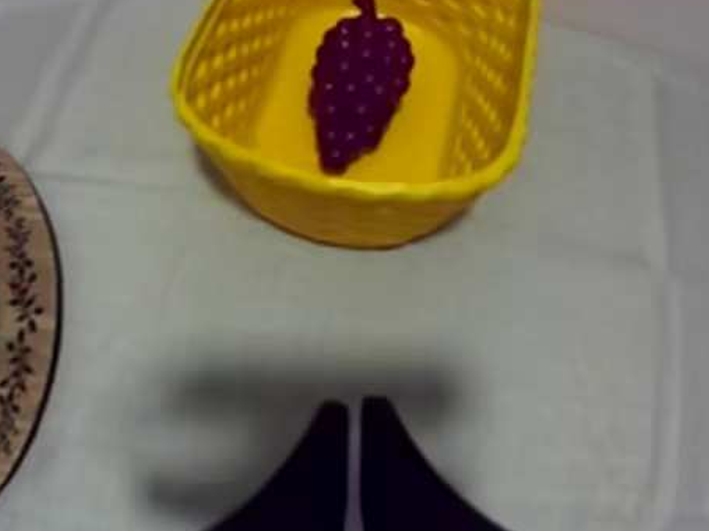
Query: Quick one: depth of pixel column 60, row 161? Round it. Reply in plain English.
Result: The camera is 38 centimeters from pixel column 60, row 161.
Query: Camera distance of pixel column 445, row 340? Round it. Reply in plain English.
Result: 36 centimeters or so.
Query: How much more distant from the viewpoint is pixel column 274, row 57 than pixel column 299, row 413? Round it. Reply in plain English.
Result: By about 7 centimeters.
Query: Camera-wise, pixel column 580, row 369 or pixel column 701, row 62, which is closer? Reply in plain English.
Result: Pixel column 580, row 369, I think.
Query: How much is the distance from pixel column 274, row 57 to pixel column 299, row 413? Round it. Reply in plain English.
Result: Approximately 24 centimeters.
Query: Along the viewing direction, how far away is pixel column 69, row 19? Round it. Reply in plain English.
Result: 42 centimeters from the camera.
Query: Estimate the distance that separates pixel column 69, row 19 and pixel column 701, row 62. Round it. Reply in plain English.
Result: Straight line: 54 centimeters.
